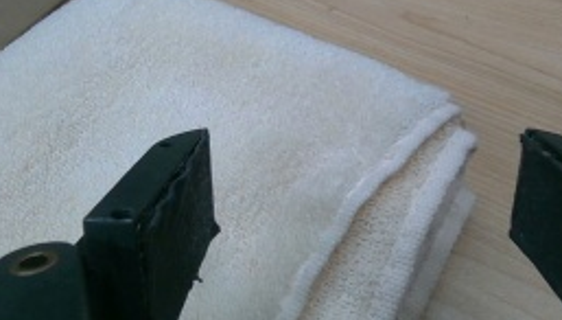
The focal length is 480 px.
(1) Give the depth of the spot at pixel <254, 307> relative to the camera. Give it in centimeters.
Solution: The range from the camera to the spot at pixel <254, 307> is 12 cm.
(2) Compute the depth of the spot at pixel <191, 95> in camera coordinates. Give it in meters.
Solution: The range from the camera to the spot at pixel <191, 95> is 0.15 m.
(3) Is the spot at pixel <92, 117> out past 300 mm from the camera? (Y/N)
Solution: N
